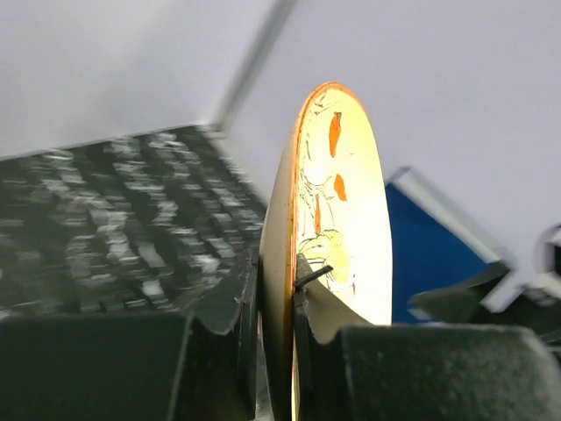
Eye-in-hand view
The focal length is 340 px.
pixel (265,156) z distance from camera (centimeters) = 97.3
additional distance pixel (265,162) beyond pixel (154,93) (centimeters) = 24.2
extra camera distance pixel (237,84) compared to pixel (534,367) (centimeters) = 88.5
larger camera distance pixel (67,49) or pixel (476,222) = pixel (476,222)
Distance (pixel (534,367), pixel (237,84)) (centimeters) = 96.7
